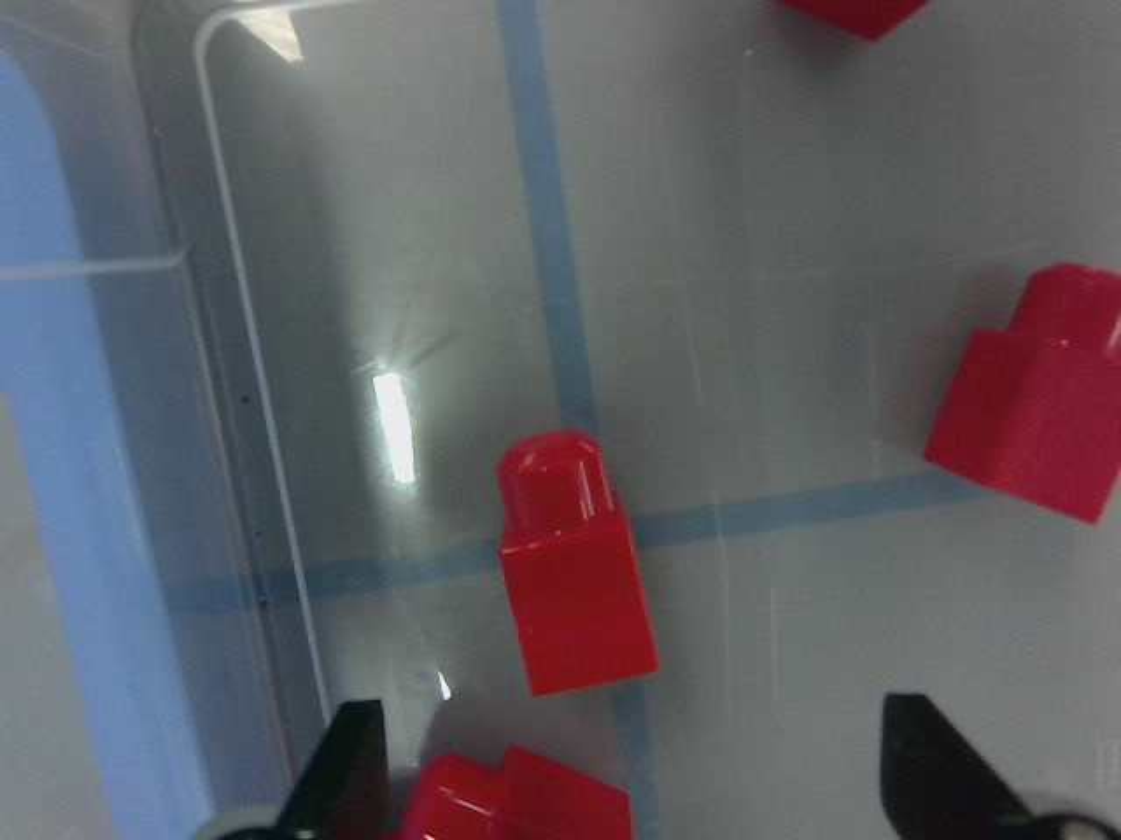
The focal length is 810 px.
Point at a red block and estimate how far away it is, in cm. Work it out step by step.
Pixel: (570, 560)
Opposite edges: (542, 434), (594, 682)
Size in the image = √((594 − 542)² + (682 − 434)²) = 253 px
True size ≈ 6.0 cm
Distance = focal length × true size / size in the image = 810 × 6.0 / 253 = 19.2 cm
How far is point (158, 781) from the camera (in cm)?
18.0
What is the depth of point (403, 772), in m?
0.233
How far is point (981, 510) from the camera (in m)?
0.226
